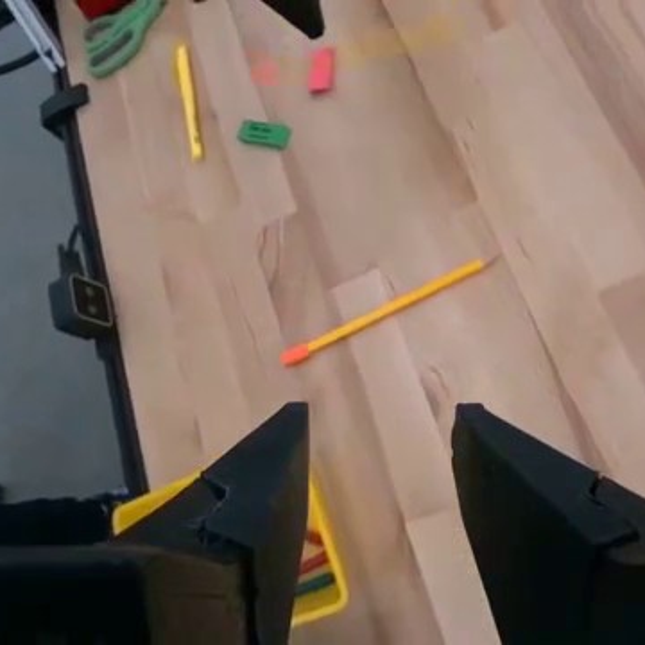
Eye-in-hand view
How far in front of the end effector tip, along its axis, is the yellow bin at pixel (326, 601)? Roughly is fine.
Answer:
It's 0.20 metres.
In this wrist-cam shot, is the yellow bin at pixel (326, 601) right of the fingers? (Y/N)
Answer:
N
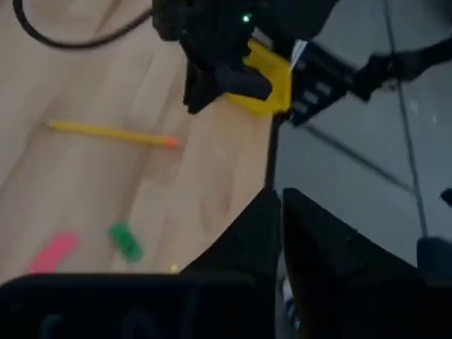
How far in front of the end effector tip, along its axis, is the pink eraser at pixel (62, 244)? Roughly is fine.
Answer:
It's 0.23 metres.
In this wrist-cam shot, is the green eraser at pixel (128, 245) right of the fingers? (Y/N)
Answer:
N
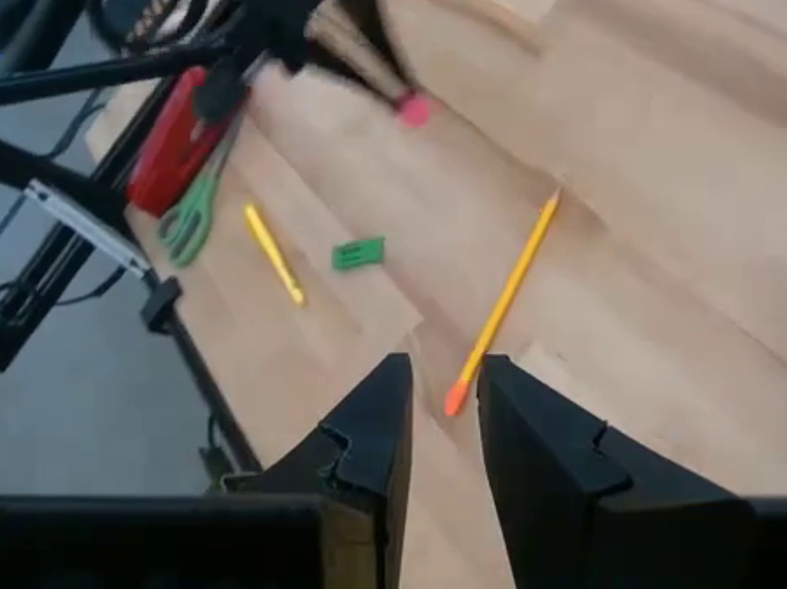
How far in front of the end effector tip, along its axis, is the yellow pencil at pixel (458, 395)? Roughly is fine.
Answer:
It's 0.26 metres.
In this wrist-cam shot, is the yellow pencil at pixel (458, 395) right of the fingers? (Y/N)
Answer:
Y
